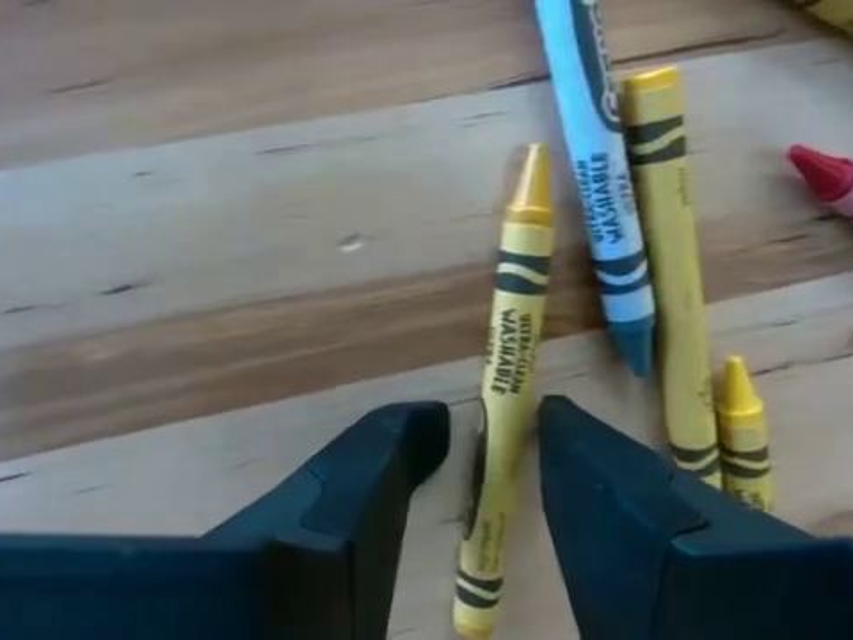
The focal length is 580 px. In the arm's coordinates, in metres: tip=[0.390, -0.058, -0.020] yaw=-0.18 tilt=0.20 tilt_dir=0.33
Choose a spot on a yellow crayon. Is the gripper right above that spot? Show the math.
Yellow crayon: pixel (507, 356)
Going straight down, the gripper lands at: (478, 425)
Offset right in the picture ~ 0.002 m
Offset up in the picture ~ 0.017 m
Picture right, in the arm's axes = (cos(yaw), sin(yaw)) = (cos(-0.18), sin(-0.18)) = (0.984, -0.179)
Picture up, in the arm's axes = (-sin(yaw), cos(yaw)) = (0.179, 0.984)
Move = offset right * picture right + offset up * picture up = 0.002 * (0.984, -0.179) + 0.017 * (0.179, 0.984) = (0.005, 0.016) m
New position = tip + move = (0.390, -0.058) + (0.005, 0.016) = (0.395, -0.042) m
Distance to move = sqrt(0.005**2 + 0.016**2) = 0.017 m
Lined up (within 0.02 m)? 0.017 < 0.02, so yes
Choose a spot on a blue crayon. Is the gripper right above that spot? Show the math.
Blue crayon: pixel (599, 169)
Going straight down, the gripper lands at: (478, 425)
Offset right in the picture ~ 0.015 m
Offset up in the picture ~ 0.046 m
Picture right, in the arm's axes = (cos(yaw), sin(yaw)) = (cos(-0.18), sin(-0.18)) = (0.984, -0.179)
Picture up, in the arm's axes = (-sin(yaw), cos(yaw)) = (0.179, 0.984)
Move = offset right * picture right + offset up * picture up = 0.015 * (0.984, -0.179) + 0.046 * (0.179, 0.984) = (0.023, 0.043) m
New position = tip + move = (0.390, -0.058) + (0.023, 0.043) = (0.413, -0.015) m
Distance to move = sqrt(0.023**2 + 0.043**2) = 0.049 m
Lined up (within 0.02 m)? 0.049 >= 0.02, so no
